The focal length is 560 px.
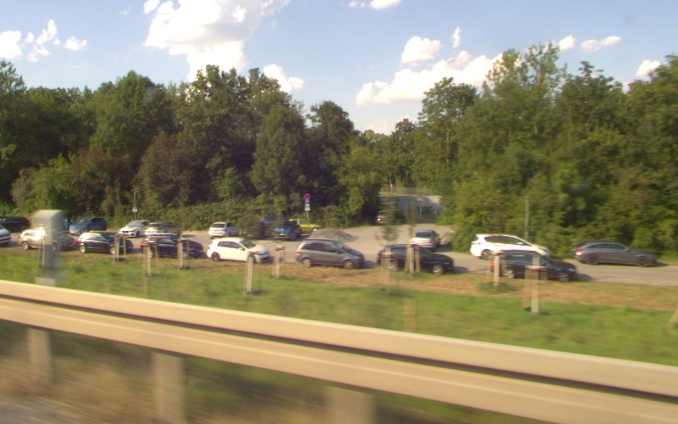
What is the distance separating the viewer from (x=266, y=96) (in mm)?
67668

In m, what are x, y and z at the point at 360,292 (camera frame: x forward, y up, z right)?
(25.59, -3.46, 0.86)

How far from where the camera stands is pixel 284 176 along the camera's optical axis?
196 feet

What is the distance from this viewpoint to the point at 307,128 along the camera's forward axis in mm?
69442

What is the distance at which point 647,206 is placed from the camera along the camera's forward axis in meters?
40.6

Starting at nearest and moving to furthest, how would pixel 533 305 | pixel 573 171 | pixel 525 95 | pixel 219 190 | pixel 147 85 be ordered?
pixel 533 305, pixel 573 171, pixel 525 95, pixel 219 190, pixel 147 85

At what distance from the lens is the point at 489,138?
49.5 metres

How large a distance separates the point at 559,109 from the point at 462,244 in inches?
688

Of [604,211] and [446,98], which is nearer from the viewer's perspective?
[604,211]

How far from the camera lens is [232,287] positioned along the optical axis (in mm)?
24642

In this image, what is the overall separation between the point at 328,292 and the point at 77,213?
145 feet

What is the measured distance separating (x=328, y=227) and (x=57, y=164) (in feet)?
104

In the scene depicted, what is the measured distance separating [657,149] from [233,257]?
29.2 m

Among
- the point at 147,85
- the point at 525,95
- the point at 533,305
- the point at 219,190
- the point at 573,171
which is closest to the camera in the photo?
the point at 533,305

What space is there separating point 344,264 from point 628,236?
19.9 meters

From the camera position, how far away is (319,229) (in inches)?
2110

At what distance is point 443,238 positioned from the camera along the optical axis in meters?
51.4

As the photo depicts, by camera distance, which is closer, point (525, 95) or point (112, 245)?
point (112, 245)

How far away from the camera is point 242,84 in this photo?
72765mm

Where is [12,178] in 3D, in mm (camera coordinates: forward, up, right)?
(66263, 4004, -41312)

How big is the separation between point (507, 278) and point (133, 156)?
1811 inches

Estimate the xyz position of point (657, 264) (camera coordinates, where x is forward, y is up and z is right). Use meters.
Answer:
(37.72, -3.06, 19.75)

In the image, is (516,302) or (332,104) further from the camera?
(332,104)
